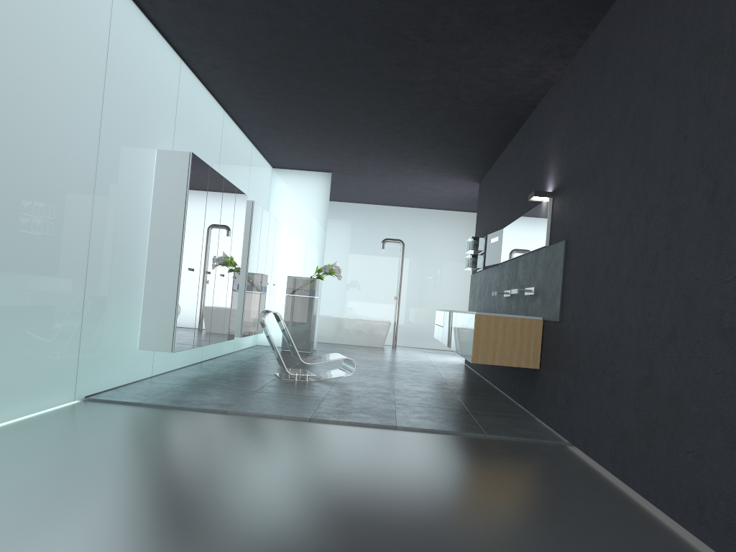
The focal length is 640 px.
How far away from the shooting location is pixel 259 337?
1344 cm

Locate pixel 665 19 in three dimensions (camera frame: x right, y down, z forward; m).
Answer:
(2.00, -1.82, 4.27)

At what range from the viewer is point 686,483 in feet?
11.3

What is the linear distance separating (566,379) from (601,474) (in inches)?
53.2

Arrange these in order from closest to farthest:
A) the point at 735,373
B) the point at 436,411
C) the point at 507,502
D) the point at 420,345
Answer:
the point at 735,373, the point at 507,502, the point at 436,411, the point at 420,345

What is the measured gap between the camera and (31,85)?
15.0 feet

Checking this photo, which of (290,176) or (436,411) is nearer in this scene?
(436,411)

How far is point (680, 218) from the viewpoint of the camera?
381cm

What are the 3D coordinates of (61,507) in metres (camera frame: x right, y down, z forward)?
(-1.46, 1.04, 3.03)

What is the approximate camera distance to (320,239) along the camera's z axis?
13460mm

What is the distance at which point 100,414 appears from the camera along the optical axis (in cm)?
523

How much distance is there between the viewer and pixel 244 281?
33.6 ft

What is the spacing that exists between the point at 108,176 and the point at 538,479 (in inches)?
179

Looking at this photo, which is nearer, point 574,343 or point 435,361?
point 574,343

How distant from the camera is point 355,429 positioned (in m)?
5.51

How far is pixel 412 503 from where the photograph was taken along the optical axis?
11.7 feet

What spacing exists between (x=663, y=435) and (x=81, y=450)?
11.8 ft

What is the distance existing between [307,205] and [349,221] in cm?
389

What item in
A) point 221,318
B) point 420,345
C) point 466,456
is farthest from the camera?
point 420,345

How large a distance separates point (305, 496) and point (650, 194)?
297 centimetres

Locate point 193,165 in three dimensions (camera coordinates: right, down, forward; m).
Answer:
(-1.94, -1.38, 7.10)

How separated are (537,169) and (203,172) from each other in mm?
4043

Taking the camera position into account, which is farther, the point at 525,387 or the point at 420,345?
the point at 420,345
